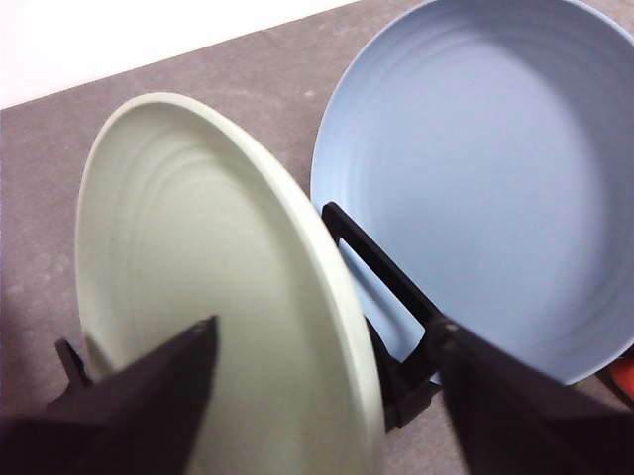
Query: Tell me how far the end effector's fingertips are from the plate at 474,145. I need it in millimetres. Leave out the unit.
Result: 154
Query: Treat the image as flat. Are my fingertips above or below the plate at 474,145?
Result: below
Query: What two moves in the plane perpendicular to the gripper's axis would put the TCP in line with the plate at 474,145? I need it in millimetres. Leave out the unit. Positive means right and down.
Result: (80, -34)
